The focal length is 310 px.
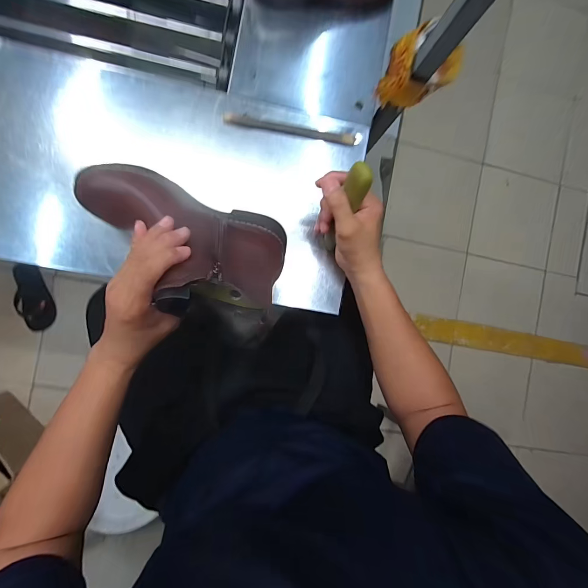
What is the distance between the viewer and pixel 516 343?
1301 mm

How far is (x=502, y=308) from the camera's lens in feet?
4.740

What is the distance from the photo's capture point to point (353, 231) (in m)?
0.367

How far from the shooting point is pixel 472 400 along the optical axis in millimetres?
1369

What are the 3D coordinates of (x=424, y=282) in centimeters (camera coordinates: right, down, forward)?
(55.2, -5.0, 130.7)

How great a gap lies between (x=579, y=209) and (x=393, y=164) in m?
0.864

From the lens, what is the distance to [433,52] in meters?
0.422

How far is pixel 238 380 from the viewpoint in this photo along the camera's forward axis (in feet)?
1.617

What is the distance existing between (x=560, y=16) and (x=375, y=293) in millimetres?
2075

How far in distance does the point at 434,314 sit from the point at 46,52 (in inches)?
53.45

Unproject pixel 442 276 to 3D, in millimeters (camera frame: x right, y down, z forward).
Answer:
(624, -74, 1301)

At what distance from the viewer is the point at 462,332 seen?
1310 millimetres

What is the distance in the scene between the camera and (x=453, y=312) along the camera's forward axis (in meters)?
1.324

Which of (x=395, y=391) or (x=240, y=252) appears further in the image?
(x=395, y=391)

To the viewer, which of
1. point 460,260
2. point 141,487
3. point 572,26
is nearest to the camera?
point 141,487

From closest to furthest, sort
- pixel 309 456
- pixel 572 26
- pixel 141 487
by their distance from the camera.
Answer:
1. pixel 309 456
2. pixel 141 487
3. pixel 572 26

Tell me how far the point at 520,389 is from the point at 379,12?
1493mm

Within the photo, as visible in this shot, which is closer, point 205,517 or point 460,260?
point 205,517

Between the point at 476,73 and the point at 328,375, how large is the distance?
139.1 cm

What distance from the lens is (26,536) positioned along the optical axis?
0.296m

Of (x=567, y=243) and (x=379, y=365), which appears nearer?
(x=379, y=365)

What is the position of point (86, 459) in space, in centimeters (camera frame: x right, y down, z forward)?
(-22.4, 17.9, 33.5)

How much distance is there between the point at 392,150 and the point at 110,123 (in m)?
1.122
